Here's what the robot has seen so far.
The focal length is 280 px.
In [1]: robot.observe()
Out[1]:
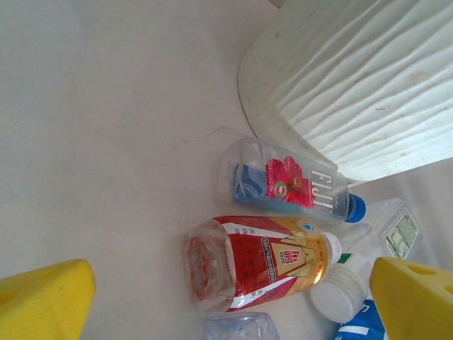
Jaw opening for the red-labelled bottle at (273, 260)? 55 millimetres
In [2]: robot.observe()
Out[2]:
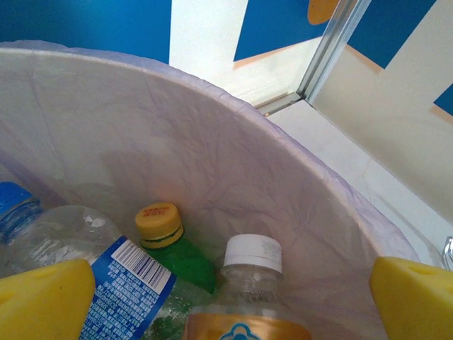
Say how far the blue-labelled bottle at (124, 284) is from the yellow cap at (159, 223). 56 millimetres
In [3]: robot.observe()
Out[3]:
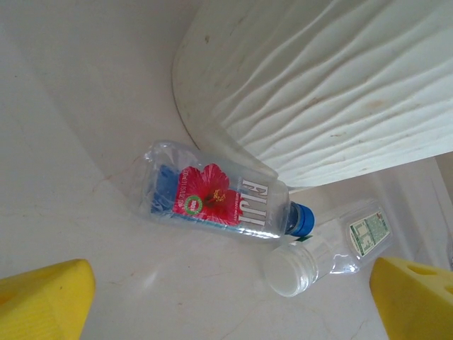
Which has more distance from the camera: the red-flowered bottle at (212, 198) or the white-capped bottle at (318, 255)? the white-capped bottle
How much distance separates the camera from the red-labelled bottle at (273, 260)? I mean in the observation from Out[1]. 176 millimetres
